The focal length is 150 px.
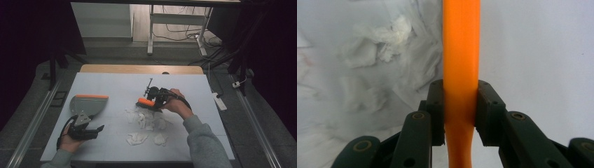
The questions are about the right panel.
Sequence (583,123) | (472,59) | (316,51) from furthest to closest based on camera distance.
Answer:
(583,123)
(316,51)
(472,59)

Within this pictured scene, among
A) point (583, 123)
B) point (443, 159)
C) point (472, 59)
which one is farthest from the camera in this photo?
point (583, 123)

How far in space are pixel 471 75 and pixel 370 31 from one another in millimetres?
113

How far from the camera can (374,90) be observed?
0.151 meters

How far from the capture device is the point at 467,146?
0.103m

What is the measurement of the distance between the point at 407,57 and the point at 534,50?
0.141 metres

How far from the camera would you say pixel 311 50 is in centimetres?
14.1

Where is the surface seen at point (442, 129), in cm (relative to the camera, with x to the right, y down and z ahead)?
(-0.1, 2.4, 7.8)

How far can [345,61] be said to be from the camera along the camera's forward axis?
146 millimetres

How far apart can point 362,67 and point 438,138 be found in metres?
0.110

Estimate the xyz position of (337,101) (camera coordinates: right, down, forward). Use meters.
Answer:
(-0.106, 0.017, 0.148)

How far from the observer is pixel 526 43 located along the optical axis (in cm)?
16.9

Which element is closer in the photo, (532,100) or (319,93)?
(319,93)

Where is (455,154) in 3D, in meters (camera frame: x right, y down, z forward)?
(0.007, 0.048, 0.104)

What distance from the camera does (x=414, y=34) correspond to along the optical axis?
5.90 inches

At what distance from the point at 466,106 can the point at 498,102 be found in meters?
0.022

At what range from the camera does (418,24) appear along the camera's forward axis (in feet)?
0.493

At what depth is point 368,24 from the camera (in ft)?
0.478

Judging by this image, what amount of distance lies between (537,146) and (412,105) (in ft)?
0.411

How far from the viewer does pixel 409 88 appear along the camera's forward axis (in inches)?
6.16

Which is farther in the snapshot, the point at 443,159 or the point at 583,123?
the point at 583,123

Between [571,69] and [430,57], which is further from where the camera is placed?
[571,69]

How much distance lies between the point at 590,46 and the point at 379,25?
0.239 m
